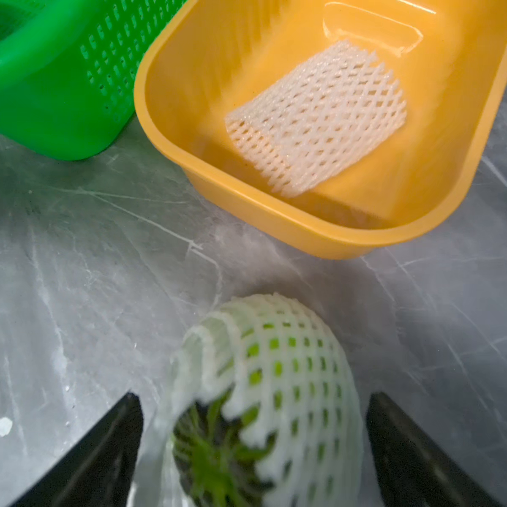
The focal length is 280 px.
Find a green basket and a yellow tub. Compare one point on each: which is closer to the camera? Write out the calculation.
Green basket: at (43, 83), depth ~ 13.8 cm
Yellow tub: at (226, 48), depth ~ 19.1 cm
Comparison: 13.8 < 19.1
Closer: green basket
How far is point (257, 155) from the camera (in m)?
0.170
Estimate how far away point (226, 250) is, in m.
0.182
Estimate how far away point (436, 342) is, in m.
0.160
